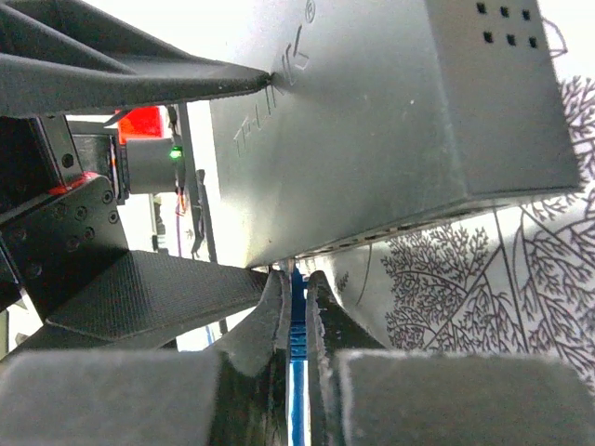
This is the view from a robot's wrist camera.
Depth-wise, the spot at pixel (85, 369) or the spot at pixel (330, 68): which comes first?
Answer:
spot at pixel (85, 369)
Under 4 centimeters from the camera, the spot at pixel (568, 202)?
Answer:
no
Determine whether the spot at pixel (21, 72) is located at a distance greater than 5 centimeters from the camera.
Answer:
yes
